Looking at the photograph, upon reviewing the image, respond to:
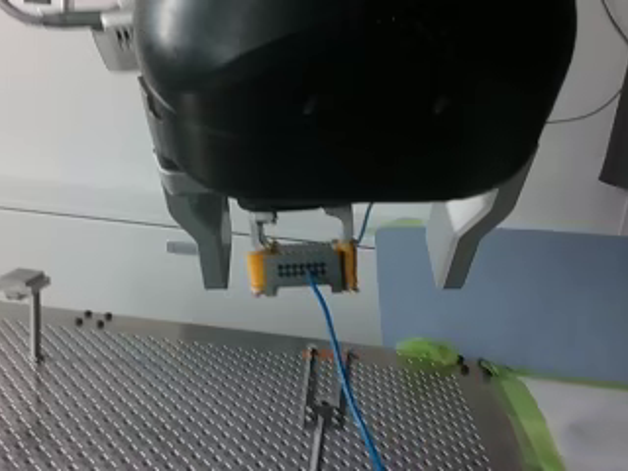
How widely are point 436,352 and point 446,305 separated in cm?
21.7

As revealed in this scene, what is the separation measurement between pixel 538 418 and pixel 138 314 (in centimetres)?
92.3

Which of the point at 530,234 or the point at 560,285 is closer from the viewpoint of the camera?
the point at 560,285

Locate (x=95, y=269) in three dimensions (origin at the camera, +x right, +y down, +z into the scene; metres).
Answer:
(-0.490, 0.077, 1.313)

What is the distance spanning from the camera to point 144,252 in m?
1.298

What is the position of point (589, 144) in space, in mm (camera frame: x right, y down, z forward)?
(630, -208, 1410)

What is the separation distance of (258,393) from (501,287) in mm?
561

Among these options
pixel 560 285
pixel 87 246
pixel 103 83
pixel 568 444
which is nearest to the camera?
pixel 568 444

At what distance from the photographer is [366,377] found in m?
0.743

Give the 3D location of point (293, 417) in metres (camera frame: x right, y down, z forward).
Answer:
(-0.022, 0.194, 0.633)

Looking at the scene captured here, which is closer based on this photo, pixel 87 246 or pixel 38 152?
pixel 87 246

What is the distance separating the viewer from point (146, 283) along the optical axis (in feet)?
4.322

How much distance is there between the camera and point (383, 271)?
43.03 inches

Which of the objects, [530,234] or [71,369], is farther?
[530,234]

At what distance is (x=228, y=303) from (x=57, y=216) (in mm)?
418

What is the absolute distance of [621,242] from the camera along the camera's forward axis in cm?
123.9

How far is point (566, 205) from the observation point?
1.452m

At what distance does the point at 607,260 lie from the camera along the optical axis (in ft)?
3.852

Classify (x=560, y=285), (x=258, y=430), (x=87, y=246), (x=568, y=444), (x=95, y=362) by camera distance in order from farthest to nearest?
1. (x=87, y=246)
2. (x=560, y=285)
3. (x=95, y=362)
4. (x=568, y=444)
5. (x=258, y=430)

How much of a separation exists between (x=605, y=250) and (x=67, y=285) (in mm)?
1139

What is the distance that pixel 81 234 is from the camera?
4.242ft

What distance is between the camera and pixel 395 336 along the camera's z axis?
930 millimetres

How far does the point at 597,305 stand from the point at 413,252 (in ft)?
1.058
